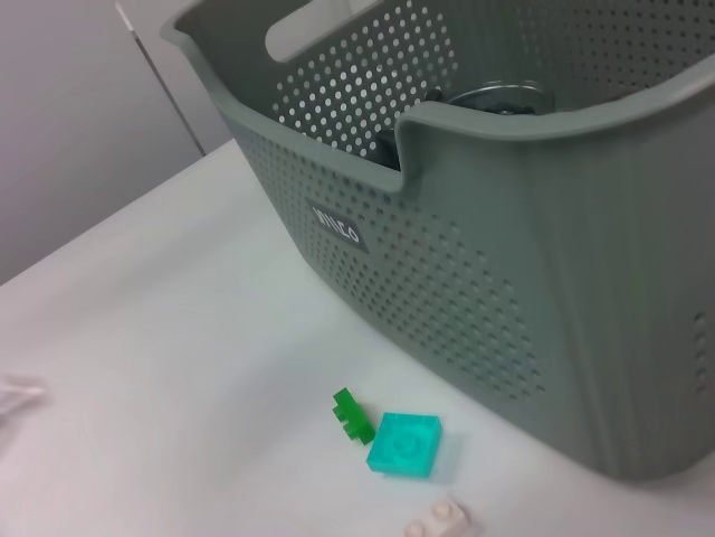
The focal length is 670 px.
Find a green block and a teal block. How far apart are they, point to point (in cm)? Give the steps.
Green block: at (349, 411), depth: about 37.7 cm
Teal block: at (406, 444), depth: about 35.2 cm
Offset across the image: about 3.3 cm
Depth offset = 37.7 - 35.2 = 2.5 cm
Straight-line distance = sqrt(offset across the image^2 + depth offset^2) = sqrt(3.3^2 + 2.5^2) = 4.1 cm
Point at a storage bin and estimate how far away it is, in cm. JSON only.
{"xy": [534, 254], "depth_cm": 22.1}
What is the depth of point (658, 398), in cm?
25.5
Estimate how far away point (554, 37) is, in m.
0.511
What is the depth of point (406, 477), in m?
0.349
